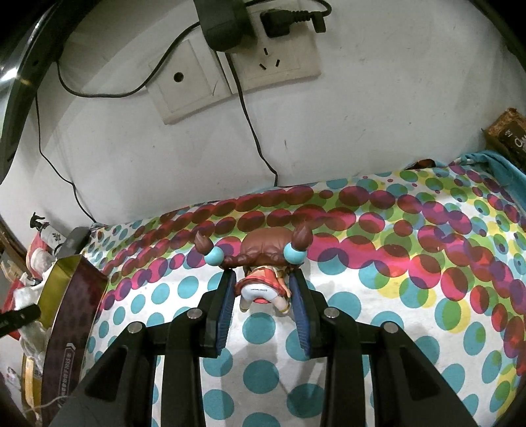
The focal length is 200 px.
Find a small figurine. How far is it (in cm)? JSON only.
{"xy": [269, 252], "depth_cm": 10.3}
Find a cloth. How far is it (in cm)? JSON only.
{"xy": [424, 249], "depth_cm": 12.1}
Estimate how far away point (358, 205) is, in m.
0.18
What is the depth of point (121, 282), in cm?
20.5
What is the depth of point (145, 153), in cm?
21.5
